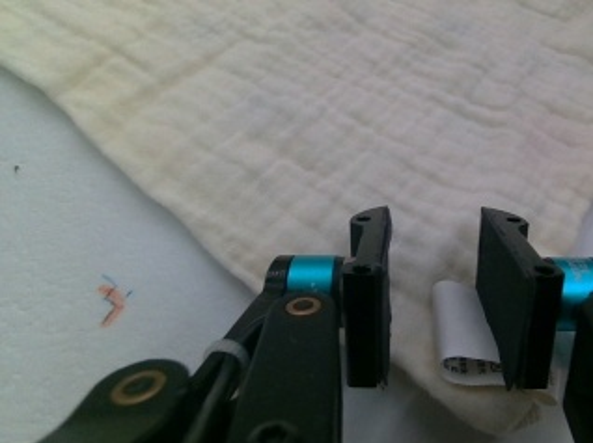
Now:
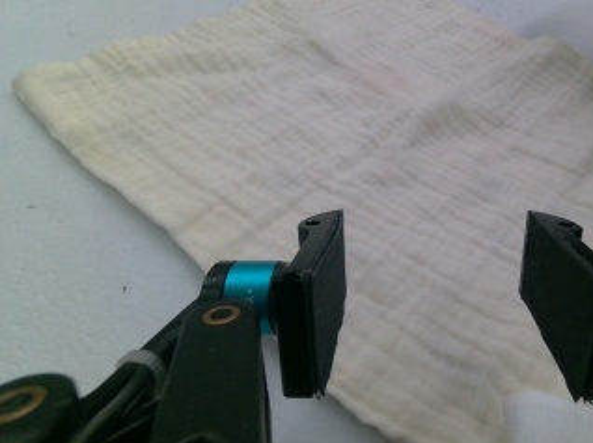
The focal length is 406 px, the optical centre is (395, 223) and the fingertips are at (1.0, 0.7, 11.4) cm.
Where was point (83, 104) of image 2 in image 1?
out of view
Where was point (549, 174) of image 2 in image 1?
[526, 19]
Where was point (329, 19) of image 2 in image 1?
out of view
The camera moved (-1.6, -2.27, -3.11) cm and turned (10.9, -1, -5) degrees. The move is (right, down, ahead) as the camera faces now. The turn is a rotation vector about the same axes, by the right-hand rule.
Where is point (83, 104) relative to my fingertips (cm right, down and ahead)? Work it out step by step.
In image 1: out of view, so can't triangulate
Depth: about 20.2 cm
Right of the camera: about -15.7 cm
Down from the camera: about -6.0 cm
From the fingertips = (right, down, depth) - fingertips = (-15.7, -6.0, 20.2) - (1.0, 0.7, 11.4) = (-16.7, -6.7, 8.8) cm
Is that point where the fingertips would close? no
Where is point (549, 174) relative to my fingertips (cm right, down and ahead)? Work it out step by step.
In image 1: (526, 19)
Lens distortion: small
Corrected for the turn = (526, 19) rotated by (-10.9, 1, 5) degrees = (537, 119)
Parallax in y = 119 - 174 = -55 px
Pixels from centre = 119 - 223 = -104 px
Depth = (focal length * move down - pixels from centre * move ahead) / parallax = (406 * (-2.27) - (-104) * (-3.11)) / (-55) = (-921.62 - 323.44) / (-55) = -1245.06 / (-55) = 22.6 cm
Right of the camera = (x - centre x) * depth / focal length = (549 - 395) * 22.6 / 406 = 8.6 cm
Down from the camera = (y - centre y) * depth / focal length = (174 - 223) * 22.6 / 406 = -2.7 cm
From the fingertips = (right, down, depth) - fingertips = (8.6, -2.7, 22.6) - (1.0, 0.7, 11.4) = (7.6, -3.4, 11.2) cm
Is that point where the fingertips would close? no
